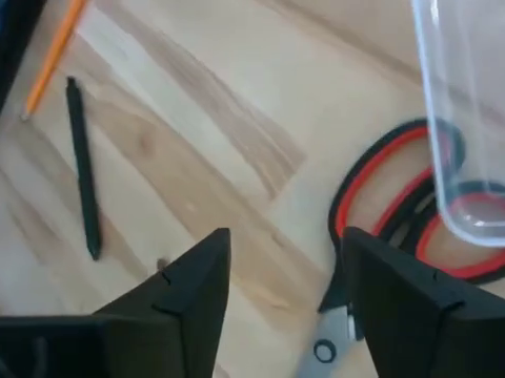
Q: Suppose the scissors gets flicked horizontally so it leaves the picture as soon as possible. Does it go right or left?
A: right
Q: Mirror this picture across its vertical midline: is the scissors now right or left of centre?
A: left
